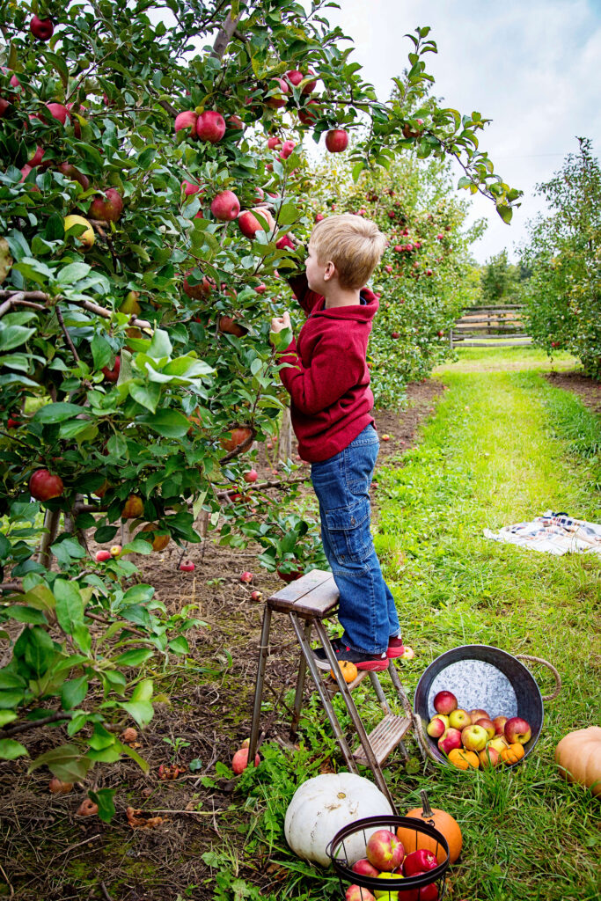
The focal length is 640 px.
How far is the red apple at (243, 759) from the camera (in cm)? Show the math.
Endpoints: (231, 769), (258, 755)
Real size ≈ 10.3 cm
Apparent size = √((258 − 231)² + (769 − 755)²) = 30 px
Depth = focal length × real size ÷ apparent size = 640 × 10.3 ÷ 30 = 219.7 cm
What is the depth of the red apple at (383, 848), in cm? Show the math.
Endpoints: (385, 829), (385, 871)
Real size ≈ 10.5 cm
Apparent size = 871 − 829 = 42 px
Depth = focal length × real size ÷ apparent size = 640 × 10.5 ÷ 42 = 160.0 cm
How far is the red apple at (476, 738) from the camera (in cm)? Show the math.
Endpoints: (477, 724), (477, 753)
Real size ≈ 9.9 cm
Apparent size = 753 − 724 = 29 px
Depth = focal length × real size ÷ apparent size = 640 × 9.9 ÷ 29 = 218.5 cm
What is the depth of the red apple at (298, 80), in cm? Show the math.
Endpoints: (285, 75), (314, 88)
Real size ≈ 11.1 cm
Apparent size = √((314 − 285)² + (88 − 75)²) = 32 px
Depth = focal length × real size ÷ apparent size = 640 × 11.1 ÷ 32 = 222.0 cm
